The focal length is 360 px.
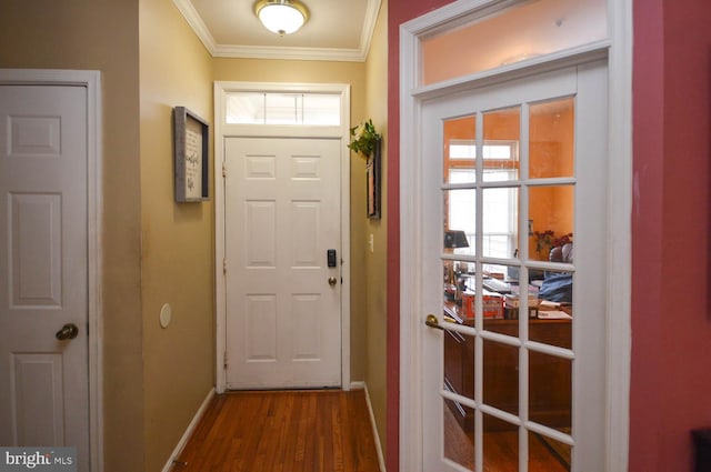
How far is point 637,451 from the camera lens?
1115 mm

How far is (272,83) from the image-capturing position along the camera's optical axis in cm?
276

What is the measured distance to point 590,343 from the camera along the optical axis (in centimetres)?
126

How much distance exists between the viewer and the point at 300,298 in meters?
2.82

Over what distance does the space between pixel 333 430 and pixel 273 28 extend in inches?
101

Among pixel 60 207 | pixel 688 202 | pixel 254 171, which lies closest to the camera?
pixel 688 202

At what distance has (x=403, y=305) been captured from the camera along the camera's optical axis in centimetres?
169

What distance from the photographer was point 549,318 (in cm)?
135

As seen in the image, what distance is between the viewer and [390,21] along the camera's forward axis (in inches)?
68.9

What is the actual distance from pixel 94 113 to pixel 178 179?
504mm

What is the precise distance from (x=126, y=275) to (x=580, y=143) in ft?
6.48

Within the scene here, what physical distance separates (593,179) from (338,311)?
2041 millimetres

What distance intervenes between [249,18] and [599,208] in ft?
7.50

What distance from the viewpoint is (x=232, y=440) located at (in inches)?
87.8

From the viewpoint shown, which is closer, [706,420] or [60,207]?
[706,420]

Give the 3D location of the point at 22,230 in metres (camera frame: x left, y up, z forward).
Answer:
(1.53, 0.03, 1.65)

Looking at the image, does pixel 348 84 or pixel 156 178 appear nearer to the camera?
pixel 156 178

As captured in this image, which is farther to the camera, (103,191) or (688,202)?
(103,191)

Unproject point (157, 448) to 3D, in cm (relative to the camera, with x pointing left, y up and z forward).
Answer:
(101, -108, 184)

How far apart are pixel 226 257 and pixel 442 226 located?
5.95 ft

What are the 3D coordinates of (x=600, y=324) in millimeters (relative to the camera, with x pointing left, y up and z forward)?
(-838, -304, 1231)

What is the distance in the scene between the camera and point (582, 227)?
1262mm

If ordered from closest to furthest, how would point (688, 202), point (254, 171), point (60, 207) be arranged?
point (688, 202), point (60, 207), point (254, 171)
